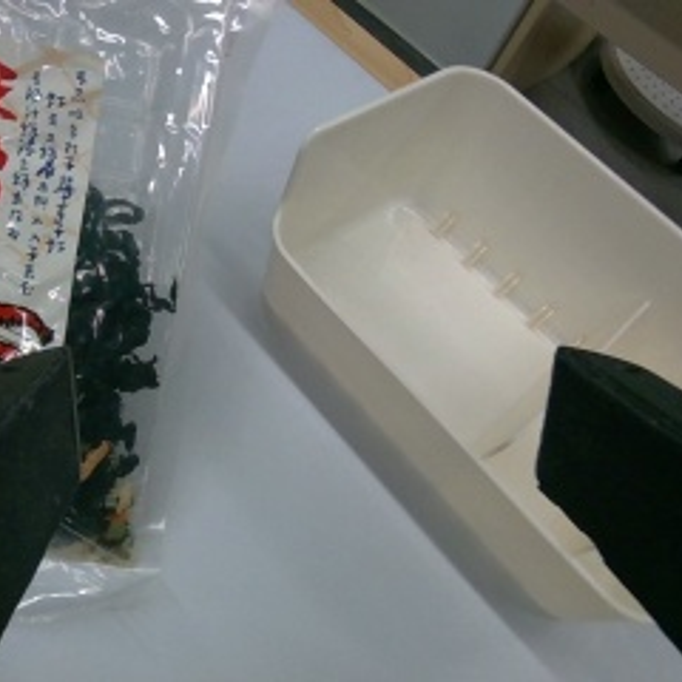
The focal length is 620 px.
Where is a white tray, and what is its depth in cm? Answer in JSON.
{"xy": [473, 251], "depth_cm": 35.1}
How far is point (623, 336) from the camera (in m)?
0.310
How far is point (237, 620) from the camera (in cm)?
23.4
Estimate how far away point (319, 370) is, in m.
0.302
